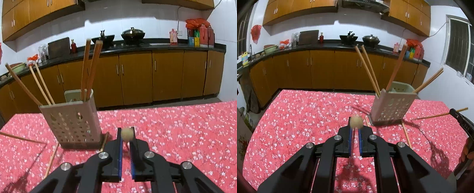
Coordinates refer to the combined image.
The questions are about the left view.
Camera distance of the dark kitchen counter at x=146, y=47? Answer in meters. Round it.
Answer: 1.33 m.
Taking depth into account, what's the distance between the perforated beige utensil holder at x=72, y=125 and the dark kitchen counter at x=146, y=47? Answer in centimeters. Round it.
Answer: 131 cm.
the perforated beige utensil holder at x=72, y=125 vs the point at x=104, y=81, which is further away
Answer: The point at x=104, y=81.
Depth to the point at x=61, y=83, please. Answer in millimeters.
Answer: 1471 mm.
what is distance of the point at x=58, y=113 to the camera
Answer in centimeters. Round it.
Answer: 25 cm.
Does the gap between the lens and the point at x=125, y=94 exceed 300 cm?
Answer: No.
